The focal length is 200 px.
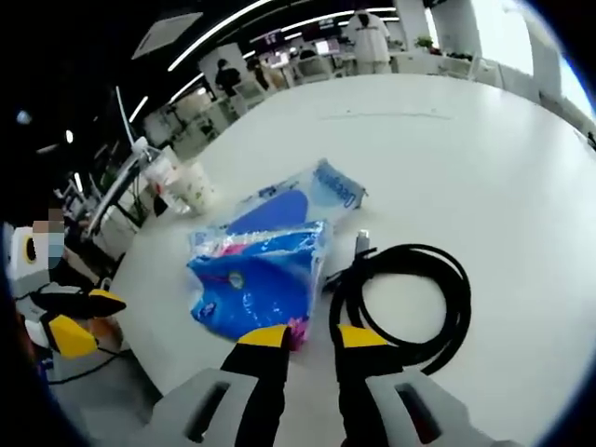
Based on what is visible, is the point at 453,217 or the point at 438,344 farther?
the point at 453,217

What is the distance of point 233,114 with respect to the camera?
298.7cm

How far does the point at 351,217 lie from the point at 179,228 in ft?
0.981

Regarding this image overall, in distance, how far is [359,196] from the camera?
17.7 centimetres

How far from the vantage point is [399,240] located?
6.45 inches

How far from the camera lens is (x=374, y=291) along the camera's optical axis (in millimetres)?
145

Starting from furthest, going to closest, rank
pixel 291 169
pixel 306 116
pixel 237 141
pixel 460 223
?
pixel 237 141 > pixel 306 116 > pixel 291 169 > pixel 460 223

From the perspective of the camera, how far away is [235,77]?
7.418 ft

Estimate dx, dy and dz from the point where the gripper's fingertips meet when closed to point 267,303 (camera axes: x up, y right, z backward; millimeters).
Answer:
(1, -41, -15)

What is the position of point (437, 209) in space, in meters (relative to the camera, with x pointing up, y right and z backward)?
(0.023, 0.131, -0.168)

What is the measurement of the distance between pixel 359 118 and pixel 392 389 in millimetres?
420

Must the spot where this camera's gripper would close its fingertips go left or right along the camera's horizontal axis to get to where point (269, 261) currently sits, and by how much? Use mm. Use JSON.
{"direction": "left", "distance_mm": 40}

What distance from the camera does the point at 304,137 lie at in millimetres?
354

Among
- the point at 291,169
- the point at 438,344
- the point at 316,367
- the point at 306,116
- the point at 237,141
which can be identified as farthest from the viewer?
the point at 237,141

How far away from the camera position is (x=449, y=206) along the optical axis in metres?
0.165

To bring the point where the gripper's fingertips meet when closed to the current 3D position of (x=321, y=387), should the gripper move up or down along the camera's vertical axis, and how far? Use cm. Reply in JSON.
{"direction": "down", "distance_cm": 5.7}

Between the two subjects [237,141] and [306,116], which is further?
[237,141]

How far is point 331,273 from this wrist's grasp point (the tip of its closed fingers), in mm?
45

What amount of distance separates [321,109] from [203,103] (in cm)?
439.0

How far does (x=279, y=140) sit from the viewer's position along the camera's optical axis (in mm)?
384

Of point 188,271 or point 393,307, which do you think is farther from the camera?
point 188,271

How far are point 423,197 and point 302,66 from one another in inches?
108.41

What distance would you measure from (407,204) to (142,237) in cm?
54.3

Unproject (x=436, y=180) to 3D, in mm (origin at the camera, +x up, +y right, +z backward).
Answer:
(61, 151, -190)

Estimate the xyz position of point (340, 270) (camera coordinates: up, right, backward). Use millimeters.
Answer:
(-33, 28, -166)

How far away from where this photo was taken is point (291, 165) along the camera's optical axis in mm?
299

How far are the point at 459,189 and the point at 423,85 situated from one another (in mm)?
568
